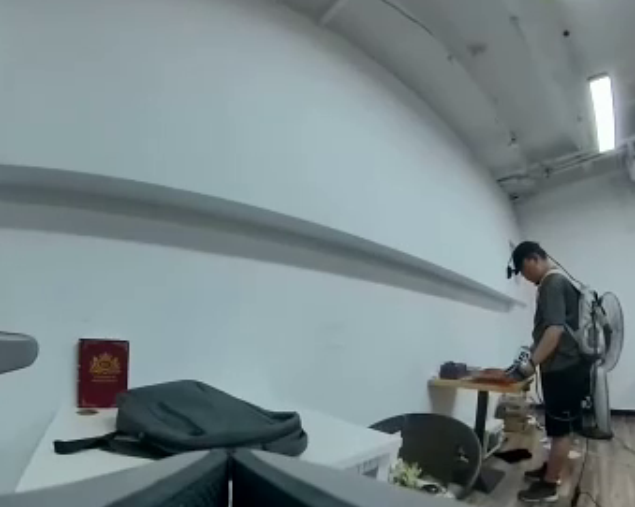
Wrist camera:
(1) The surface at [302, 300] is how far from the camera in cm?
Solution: approx. 125 cm
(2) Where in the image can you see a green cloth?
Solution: I'd need a view that shows the green cloth, and this one doesn't.
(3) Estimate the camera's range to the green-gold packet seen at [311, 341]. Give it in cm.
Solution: I don't see a green-gold packet.
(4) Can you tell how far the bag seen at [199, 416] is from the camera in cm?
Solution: approx. 53 cm
